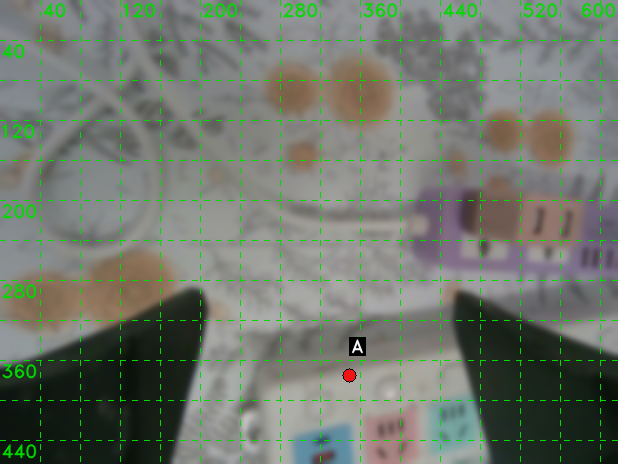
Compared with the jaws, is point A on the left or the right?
right
